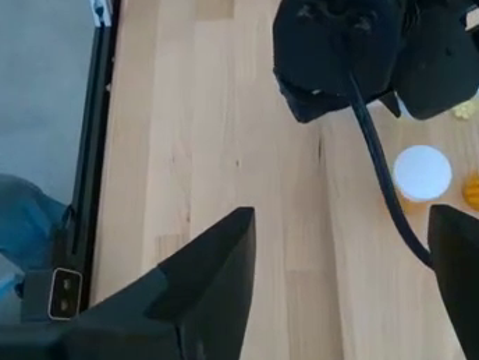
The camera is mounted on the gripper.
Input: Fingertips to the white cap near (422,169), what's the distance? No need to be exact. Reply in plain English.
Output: I estimate 26 centimetres.
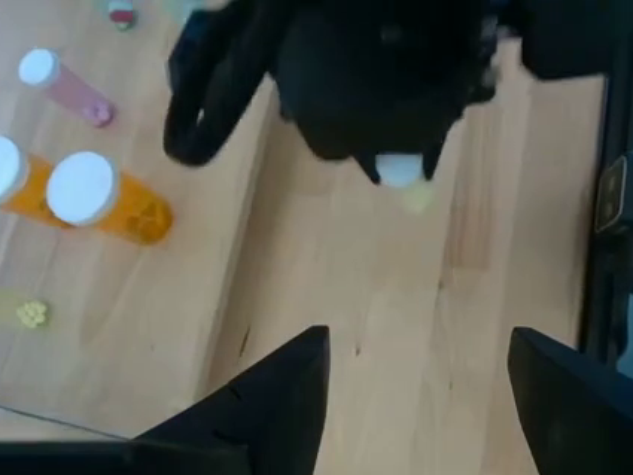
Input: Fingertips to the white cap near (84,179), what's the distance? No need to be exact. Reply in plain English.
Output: I estimate 27 centimetres.
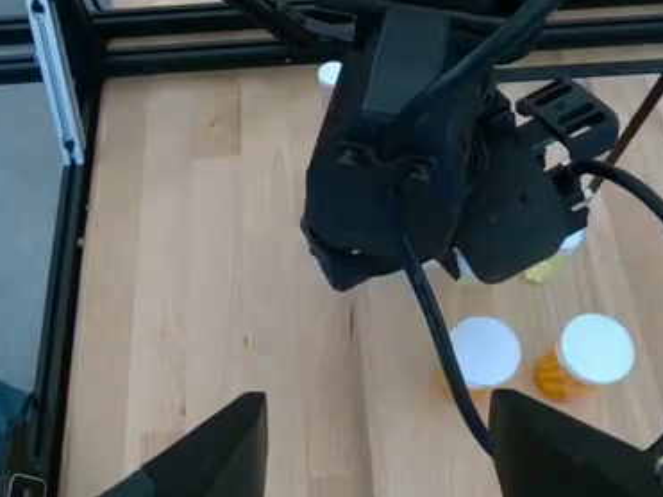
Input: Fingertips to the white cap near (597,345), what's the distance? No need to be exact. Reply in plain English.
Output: I estimate 29 centimetres.
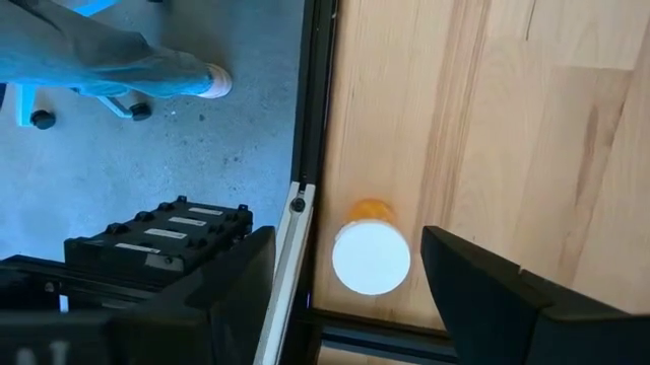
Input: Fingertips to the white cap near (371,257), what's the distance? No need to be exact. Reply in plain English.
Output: I estimate 8 centimetres.
